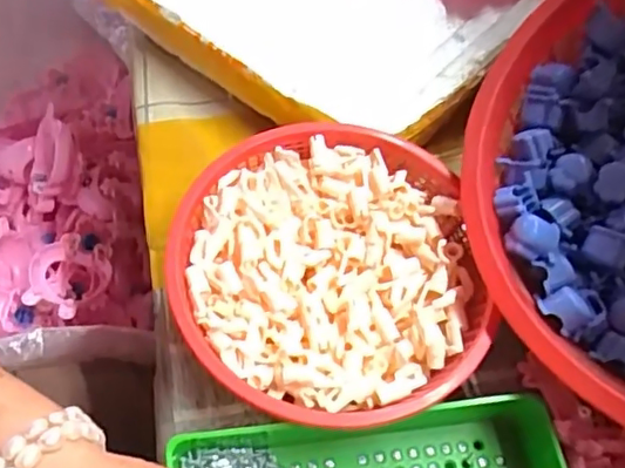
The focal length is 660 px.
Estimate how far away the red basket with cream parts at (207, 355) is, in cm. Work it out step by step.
Edges: (164, 288), (486, 288)
Physical size ≈ 14.2 cm
Apparent size = 486 − 164 = 322 px
Distance from the camera = focal length × physical size ÷ apparent size = 660 × 14.2 ÷ 322 = 29.1 cm
